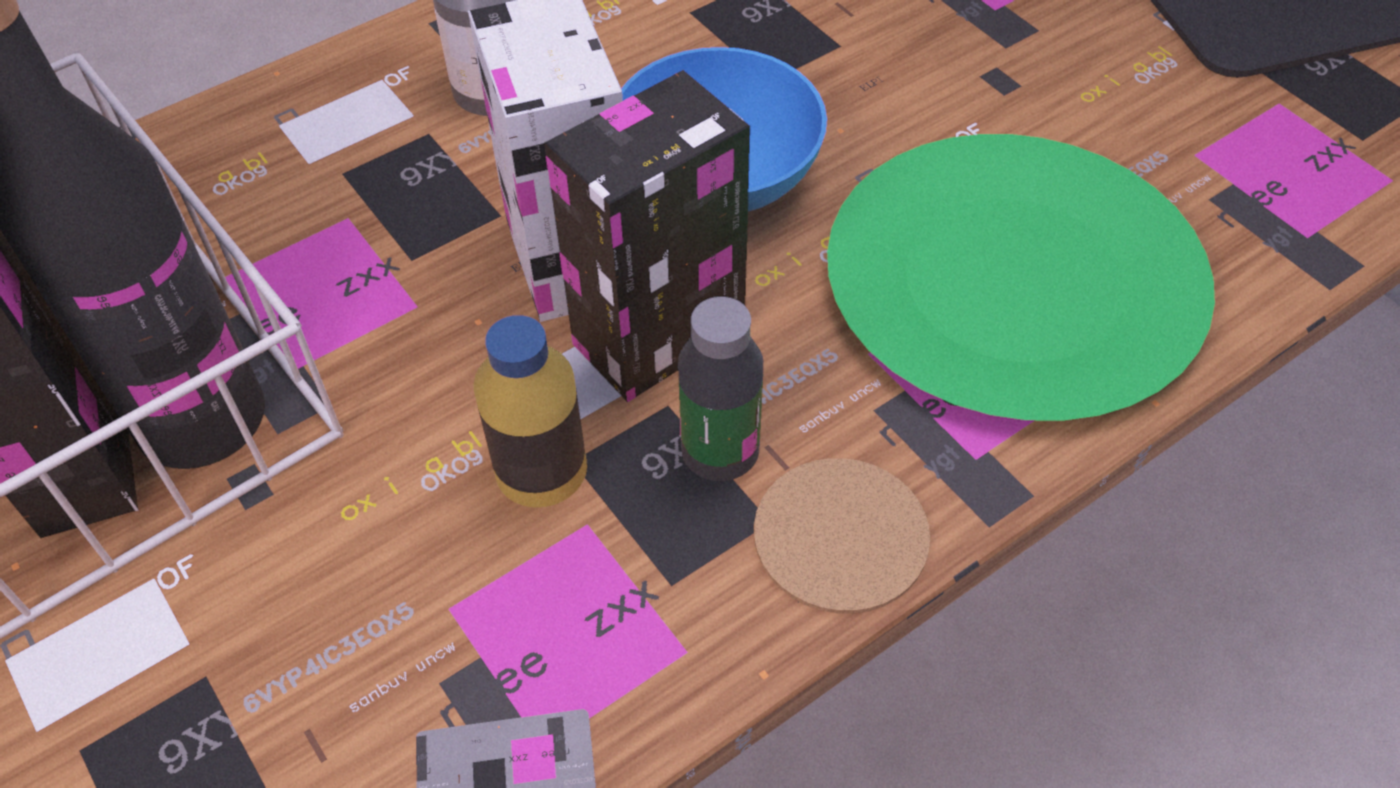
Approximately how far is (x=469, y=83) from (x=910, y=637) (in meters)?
0.965

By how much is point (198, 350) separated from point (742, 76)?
406mm

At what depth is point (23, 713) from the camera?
2.170 ft

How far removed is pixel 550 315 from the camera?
31.78 inches

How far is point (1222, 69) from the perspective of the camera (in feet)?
3.062

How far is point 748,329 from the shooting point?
2.154 ft

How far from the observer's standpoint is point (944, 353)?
780mm

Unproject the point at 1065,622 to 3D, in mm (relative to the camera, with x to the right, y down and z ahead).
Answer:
(450, 281, 1616)

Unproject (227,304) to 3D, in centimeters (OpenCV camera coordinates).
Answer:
(-29.6, -5.6, 82.1)

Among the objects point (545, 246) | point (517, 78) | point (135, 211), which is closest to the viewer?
point (135, 211)

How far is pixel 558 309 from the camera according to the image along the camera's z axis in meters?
0.805

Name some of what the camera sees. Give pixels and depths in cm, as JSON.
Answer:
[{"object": "bottle", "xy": [530, 414], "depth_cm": 66.3}, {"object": "plate", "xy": [1021, 277], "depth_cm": 82.2}]

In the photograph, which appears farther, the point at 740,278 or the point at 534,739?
the point at 740,278

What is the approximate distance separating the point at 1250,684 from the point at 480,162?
1164 mm

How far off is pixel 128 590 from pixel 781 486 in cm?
35.7

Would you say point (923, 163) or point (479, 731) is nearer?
point (479, 731)

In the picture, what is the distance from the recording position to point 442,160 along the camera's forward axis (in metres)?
0.895

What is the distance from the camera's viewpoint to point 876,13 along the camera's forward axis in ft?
3.230
